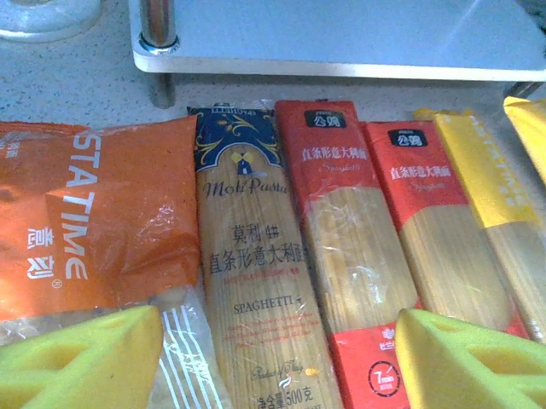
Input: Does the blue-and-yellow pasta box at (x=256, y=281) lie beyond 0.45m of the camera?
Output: no
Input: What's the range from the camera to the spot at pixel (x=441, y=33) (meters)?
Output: 0.37m
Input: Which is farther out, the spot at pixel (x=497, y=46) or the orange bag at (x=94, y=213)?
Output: the spot at pixel (x=497, y=46)
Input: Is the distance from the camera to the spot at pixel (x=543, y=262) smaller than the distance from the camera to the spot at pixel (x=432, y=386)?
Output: no
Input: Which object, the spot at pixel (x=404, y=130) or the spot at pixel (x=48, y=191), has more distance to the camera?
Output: the spot at pixel (x=404, y=130)
